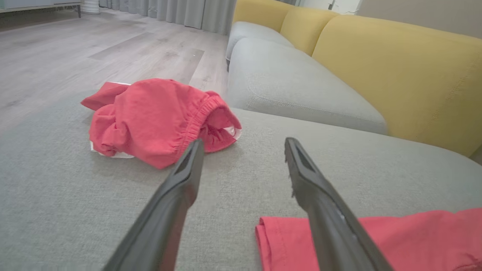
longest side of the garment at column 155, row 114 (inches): 7
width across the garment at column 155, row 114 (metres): 0.11
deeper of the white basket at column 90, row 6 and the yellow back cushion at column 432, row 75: white basket
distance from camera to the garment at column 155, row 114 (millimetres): 251
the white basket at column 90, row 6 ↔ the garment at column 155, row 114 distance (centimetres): 329
